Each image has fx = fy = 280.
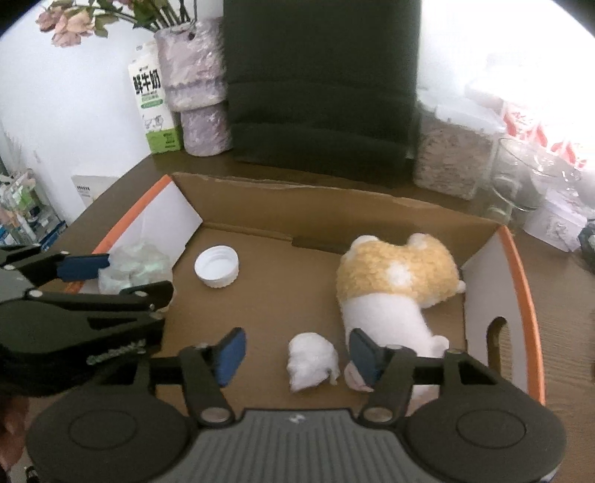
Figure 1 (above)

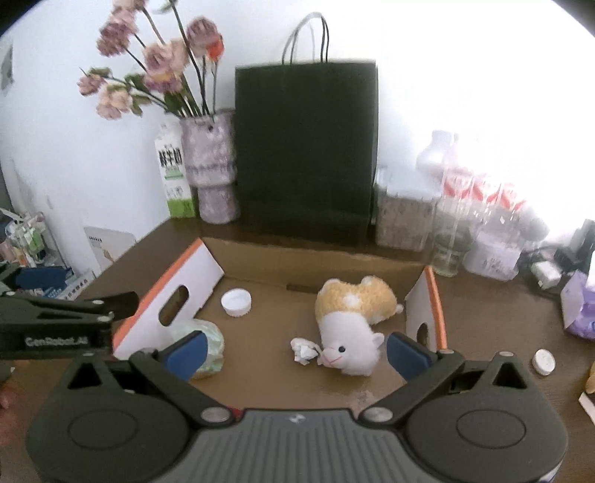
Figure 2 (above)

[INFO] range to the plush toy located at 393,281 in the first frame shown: 7 inches
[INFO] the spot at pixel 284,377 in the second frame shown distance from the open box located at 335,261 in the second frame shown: 6 inches
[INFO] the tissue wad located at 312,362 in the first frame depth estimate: 7 inches
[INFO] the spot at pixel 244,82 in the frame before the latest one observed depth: 12 inches
